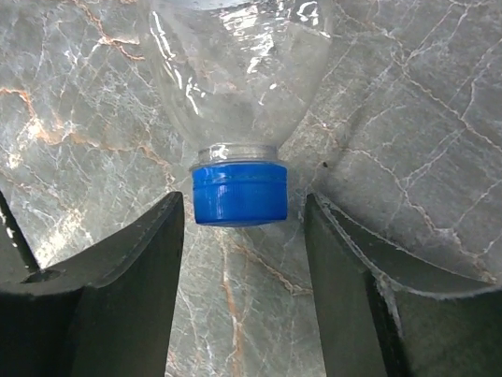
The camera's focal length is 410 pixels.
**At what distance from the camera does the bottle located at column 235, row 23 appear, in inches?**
4.6 in.

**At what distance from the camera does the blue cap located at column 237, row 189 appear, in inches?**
4.5 in.

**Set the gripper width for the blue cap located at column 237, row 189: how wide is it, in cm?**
1.8 cm.

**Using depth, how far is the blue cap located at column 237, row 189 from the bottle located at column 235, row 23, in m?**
0.048 m.

